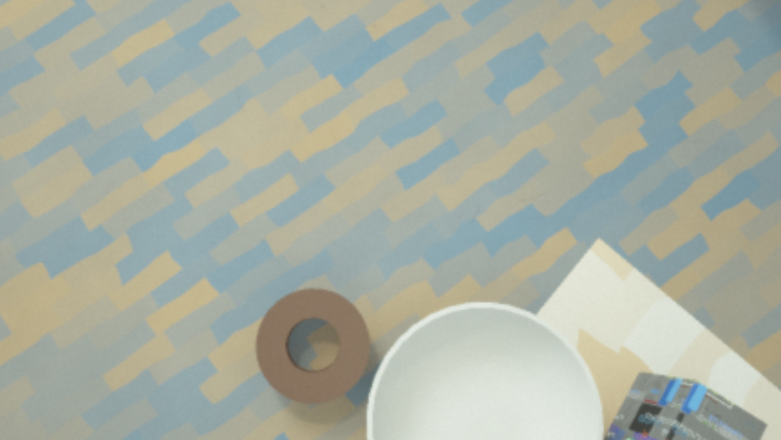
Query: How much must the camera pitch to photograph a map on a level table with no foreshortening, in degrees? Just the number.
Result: 13
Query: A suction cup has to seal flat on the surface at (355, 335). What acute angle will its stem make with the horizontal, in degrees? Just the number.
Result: 90
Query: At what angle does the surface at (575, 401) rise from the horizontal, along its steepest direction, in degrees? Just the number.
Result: 51
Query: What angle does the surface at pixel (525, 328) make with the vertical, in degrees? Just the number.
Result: 37
